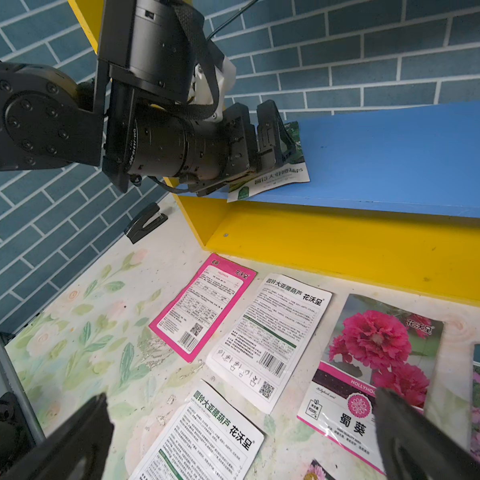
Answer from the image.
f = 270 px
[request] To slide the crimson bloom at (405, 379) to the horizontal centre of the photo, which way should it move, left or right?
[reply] left
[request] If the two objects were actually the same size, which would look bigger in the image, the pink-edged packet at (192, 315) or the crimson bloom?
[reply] the crimson bloom
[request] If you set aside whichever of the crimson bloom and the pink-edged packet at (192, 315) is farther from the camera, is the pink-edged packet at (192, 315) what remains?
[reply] no
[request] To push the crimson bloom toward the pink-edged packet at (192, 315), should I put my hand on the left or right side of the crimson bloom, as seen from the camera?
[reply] right
